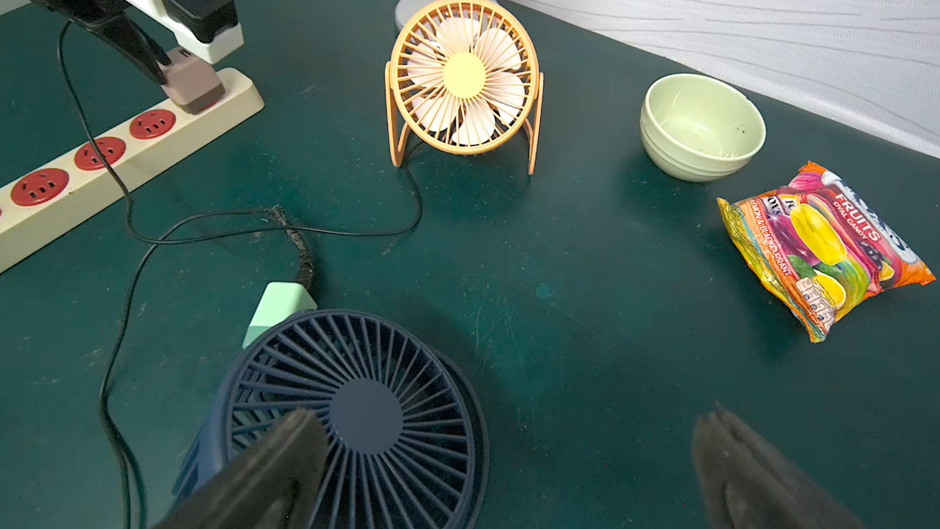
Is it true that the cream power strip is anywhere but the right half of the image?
yes
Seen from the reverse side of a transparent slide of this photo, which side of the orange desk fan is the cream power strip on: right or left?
right
